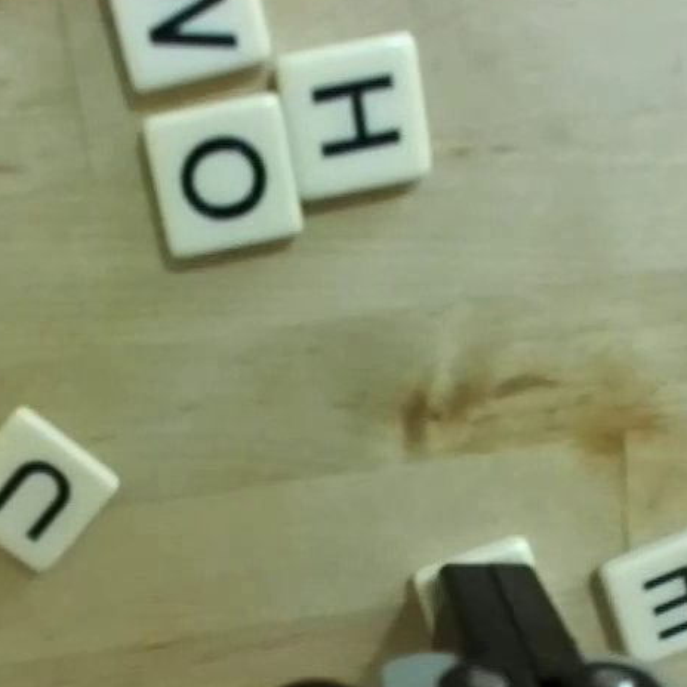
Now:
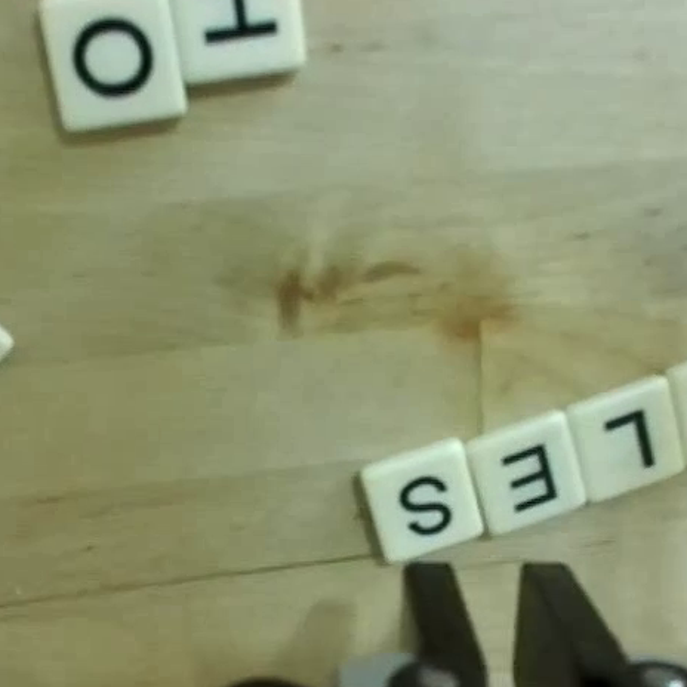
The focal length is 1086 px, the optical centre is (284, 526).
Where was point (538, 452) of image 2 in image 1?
[683, 574]
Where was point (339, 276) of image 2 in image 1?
[469, 393]
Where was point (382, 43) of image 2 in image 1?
[512, 145]
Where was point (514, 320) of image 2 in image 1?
[661, 430]
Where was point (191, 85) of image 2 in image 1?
[308, 201]
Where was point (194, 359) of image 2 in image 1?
[313, 489]
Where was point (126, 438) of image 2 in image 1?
[241, 577]
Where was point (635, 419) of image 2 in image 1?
out of view
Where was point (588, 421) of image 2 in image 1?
out of view
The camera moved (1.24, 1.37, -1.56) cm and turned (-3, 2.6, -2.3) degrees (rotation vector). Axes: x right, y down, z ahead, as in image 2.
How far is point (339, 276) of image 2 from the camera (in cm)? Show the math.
Match in image 1: (469, 393)
Lens distortion: small
With the camera's turn undone = (469, 393) rotated by (3, -2.6, 2.3) degrees = (426, 343)
Shift in x = 426 − 339 = 87 px
Pixels from centre = 426 − 284 = 142 px
Depth = (focal length × move right − pixels from centre × move ahead) / shift = (1086 × 1.24 − 142 × (-1.56)) / 87 = (1346.64 − (-221.52)) / 87 = 1568.16 / 87 = 18.0 cm
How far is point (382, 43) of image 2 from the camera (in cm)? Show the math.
Match in image 1: (512, 145)
Lens distortion: small
With the camera's turn undone = (512, 145) rotated by (3, -2.6, 2.3) degrees = (481, 92)
Shift in x = 481 − 382 = 99 px
Pixels from centre = 481 − 284 = 197 px
Depth = (focal length × move right − pixels from centre × move ahead) / shift = (1086 × 1.24 − 197 × (-1.56)) / 99 = (1346.64 − (-307.32)) / 99 = 1653.96 / 99 = 16.7 cm
